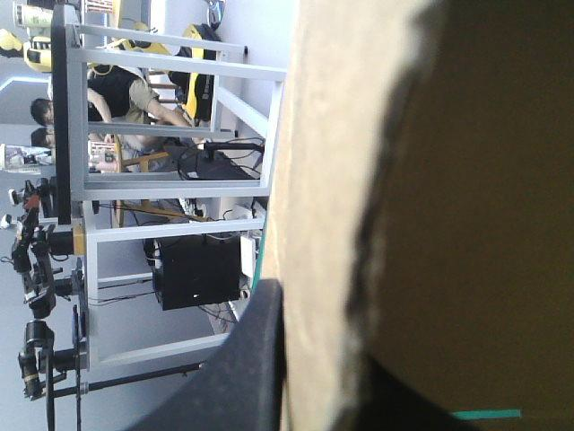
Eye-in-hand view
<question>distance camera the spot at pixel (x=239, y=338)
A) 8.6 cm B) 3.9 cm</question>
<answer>A</answer>
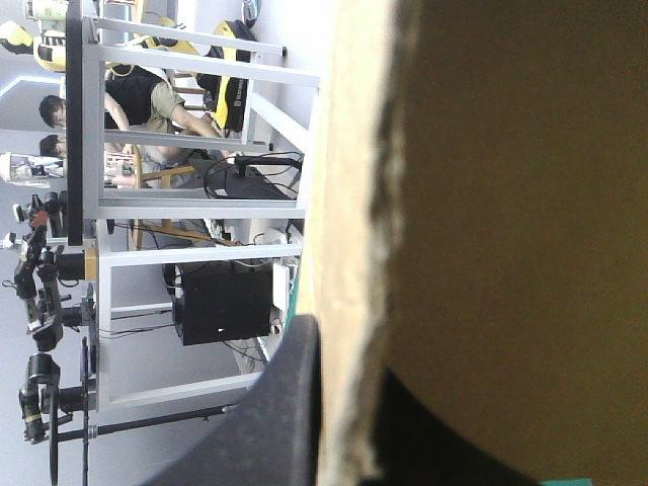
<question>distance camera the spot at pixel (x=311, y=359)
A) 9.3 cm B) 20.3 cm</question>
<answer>A</answer>
